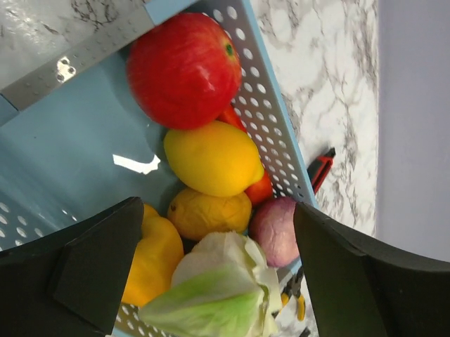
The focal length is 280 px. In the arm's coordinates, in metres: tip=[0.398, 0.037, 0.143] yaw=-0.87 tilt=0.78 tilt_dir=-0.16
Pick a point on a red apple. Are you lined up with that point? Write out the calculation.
Red apple: at (184, 70)
Where the gripper would land if it went straight down: (132, 148)
Offset right in the image ≈ 0.014 m
Offset up in the image ≈ 0.068 m
Image right, in the arm's axes = (cos(yaw), sin(yaw)) = (cos(-0.87), sin(-0.87)) = (0.645, -0.764)
Image up, in the arm's axes = (-sin(yaw), cos(yaw)) = (0.764, 0.645)
Move = offset right × image right + offset up × image up = 0.014 × (0.645, -0.764) + 0.068 × (0.764, 0.645) = (0.061, 0.033) m
Goal = tip + move = (0.398, 0.037) + (0.061, 0.033) = (0.459, 0.070) m
Distance to move = √(0.061² + 0.033²) = 0.069 m
Lined up (within 0.02 m)? 0.069 ≥ 0.02, so no
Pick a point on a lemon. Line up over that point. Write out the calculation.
Lemon: at (211, 158)
Where the gripper would land if it went straight down: (132, 148)
Offset right in the image ≈ 0.040 m
Offset up in the image ≈ 0.001 m
Image right, in the arm's axes = (cos(yaw), sin(yaw)) = (cos(-0.87), sin(-0.87)) = (0.645, -0.764)
Image up, in the arm's axes = (-sin(yaw), cos(yaw)) = (0.764, 0.645)
Move = offset right × image right + offset up × image up = 0.040 × (0.645, -0.764) + 0.001 × (0.764, 0.645) = (0.027, -0.030) m
Goal = tip + move = (0.398, 0.037) + (0.027, -0.030) = (0.425, 0.007) m
Distance to move = √(0.027² + (-0.030)²) = 0.040 m
Lined up before moving (within 0.02 m)? 0.040 ≥ 0.02, so no
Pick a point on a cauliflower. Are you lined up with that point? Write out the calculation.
Cauliflower: at (219, 288)
Where the gripper would land if it went straight down: (132, 148)
Offset right in the image ≈ 0.006 m
Offset up in the image ≈ -0.068 m
Image right, in the arm's axes = (cos(yaw), sin(yaw)) = (cos(-0.87), sin(-0.87)) = (0.645, -0.764)
Image up, in the arm's axes = (-sin(yaw), cos(yaw)) = (0.764, 0.645)
Move = offset right × image right + offset up × image up = 0.006 × (0.645, -0.764) + (-0.068) × (0.764, 0.645) = (-0.048, -0.048) m
Goal = tip + move = (0.398, 0.037) + (-0.048, -0.048) = (0.350, -0.011) m
Distance to move = √((-0.048)² + (-0.048)²) = 0.068 m
Lined up (within 0.02 m)? 0.068 ≥ 0.02, so no
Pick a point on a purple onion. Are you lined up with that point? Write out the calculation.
Purple onion: at (275, 230)
Where the gripper would land if it went straight down: (132, 148)
Offset right in the image ≈ 0.103 m
Offset up in the image ≈ -0.084 m
Image right, in the arm's axes = (cos(yaw), sin(yaw)) = (cos(-0.87), sin(-0.87)) = (0.645, -0.764)
Image up, in the arm's axes = (-sin(yaw), cos(yaw)) = (0.764, 0.645)
Move = offset right × image right + offset up × image up = 0.103 × (0.645, -0.764) + (-0.084) × (0.764, 0.645) = (0.002, -0.133) m
Goal = tip + move = (0.398, 0.037) + (0.002, -0.133) = (0.400, -0.096) m
Distance to move = √(0.002² + (-0.133)²) = 0.133 m
Lined up (within 0.02 m)? 0.133 ≥ 0.02, so no
